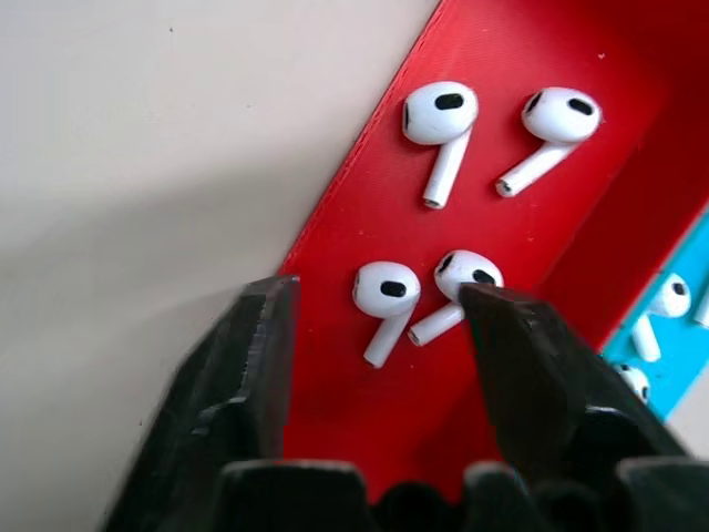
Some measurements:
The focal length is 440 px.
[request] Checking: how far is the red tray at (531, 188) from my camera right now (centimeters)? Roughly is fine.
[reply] 12
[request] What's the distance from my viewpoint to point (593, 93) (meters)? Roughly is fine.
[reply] 0.12
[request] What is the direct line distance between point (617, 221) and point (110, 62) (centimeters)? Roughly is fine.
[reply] 13
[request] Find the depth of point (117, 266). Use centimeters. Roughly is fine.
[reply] 11
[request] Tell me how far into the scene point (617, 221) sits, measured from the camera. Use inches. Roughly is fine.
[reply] 5
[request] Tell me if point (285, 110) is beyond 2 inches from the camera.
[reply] yes
